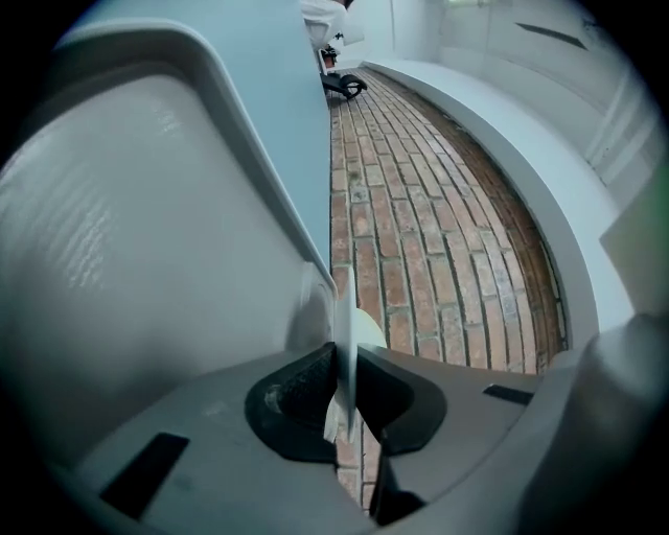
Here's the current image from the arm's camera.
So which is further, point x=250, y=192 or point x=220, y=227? Point x=250, y=192.
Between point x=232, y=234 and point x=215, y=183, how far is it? 26 mm.
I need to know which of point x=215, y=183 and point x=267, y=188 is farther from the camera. Point x=267, y=188.
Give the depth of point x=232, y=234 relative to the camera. 70 mm.
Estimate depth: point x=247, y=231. 81 mm.
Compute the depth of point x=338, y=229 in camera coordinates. 427 mm.
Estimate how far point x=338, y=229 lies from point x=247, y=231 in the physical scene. 360 mm.
